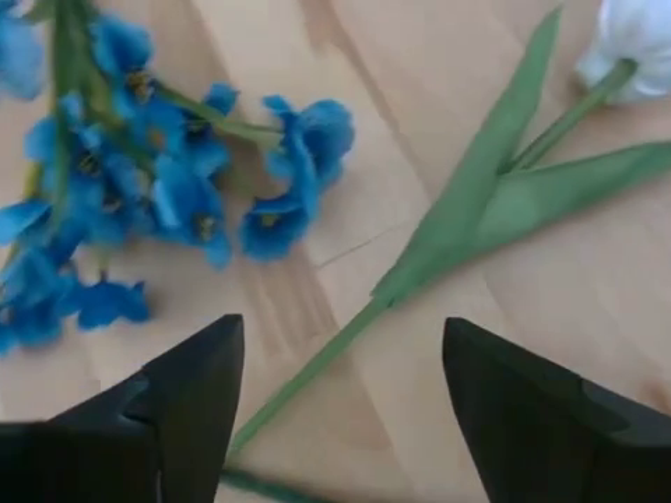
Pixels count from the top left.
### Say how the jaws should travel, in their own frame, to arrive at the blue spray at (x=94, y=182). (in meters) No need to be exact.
Measured from the fingertips in the end effector's frame, the blue spray at (x=94, y=182) lies 0.07 m left, 0.03 m up and 0.04 m forward.

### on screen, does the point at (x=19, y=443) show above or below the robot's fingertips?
In the photo, the point at (x=19, y=443) is below the robot's fingertips.

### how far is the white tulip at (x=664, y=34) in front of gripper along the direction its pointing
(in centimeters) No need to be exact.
Measured along the approach axis, the fingertips are short of the white tulip at (x=664, y=34) by 3 cm.

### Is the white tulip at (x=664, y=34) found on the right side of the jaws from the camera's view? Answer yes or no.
yes

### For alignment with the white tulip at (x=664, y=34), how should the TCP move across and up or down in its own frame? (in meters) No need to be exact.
The sideways and vertical offset from the gripper's axis to the white tulip at (x=664, y=34) is 0.08 m right and 0.07 m up.

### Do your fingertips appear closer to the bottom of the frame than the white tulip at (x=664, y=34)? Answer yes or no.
Yes.

